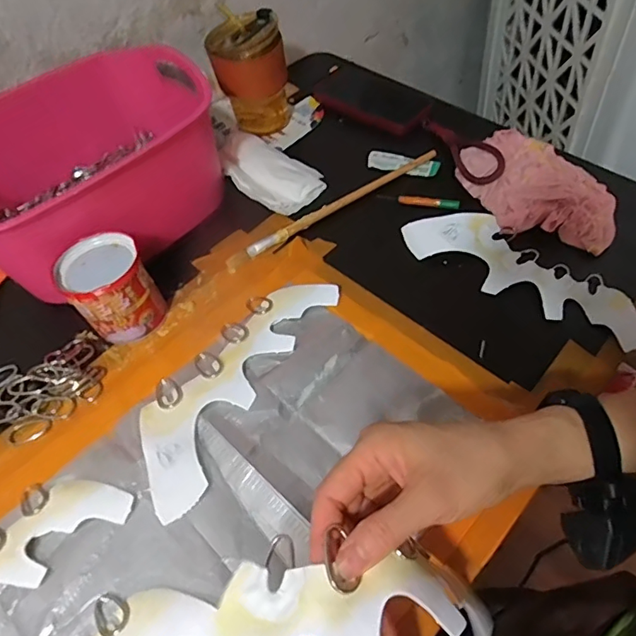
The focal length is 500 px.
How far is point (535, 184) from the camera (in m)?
0.507
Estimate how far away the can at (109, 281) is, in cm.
44.1
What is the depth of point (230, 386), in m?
0.422
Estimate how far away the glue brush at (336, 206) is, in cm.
54.2
